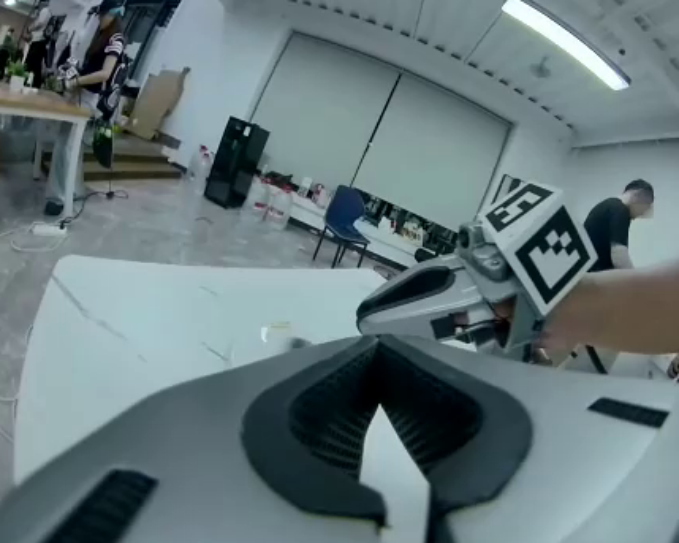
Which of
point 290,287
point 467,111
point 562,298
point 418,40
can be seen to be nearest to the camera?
point 562,298

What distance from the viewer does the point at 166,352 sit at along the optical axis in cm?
26.7

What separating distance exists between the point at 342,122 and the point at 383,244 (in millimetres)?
1810

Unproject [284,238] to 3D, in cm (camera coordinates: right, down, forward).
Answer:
(-64.9, -37.3, 277.6)

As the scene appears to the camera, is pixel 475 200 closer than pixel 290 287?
No

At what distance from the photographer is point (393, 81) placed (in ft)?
8.349

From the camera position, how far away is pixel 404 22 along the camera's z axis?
1811mm

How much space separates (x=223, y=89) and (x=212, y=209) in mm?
1908

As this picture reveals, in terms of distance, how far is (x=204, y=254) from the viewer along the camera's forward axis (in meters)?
1.870

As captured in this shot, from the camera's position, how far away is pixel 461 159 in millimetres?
2767

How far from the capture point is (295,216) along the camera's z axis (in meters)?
3.217

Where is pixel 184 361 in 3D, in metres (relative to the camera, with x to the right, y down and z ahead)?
(-0.184, 0.113, 0.269)

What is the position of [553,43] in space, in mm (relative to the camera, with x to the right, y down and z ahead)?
(1910, -1992, 1005)

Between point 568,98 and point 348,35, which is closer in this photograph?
point 568,98

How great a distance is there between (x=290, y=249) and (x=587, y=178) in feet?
12.946

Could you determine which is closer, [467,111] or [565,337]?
[565,337]

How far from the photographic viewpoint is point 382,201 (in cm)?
325.7

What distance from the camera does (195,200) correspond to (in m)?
2.632

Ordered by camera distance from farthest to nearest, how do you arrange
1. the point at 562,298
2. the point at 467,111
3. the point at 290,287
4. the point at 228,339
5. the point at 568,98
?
the point at 467,111 → the point at 568,98 → the point at 290,287 → the point at 228,339 → the point at 562,298

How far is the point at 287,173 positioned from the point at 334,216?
4.393 feet

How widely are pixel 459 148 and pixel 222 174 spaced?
3.139 m

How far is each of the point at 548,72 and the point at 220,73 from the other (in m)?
4.157

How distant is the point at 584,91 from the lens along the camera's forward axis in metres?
1.272
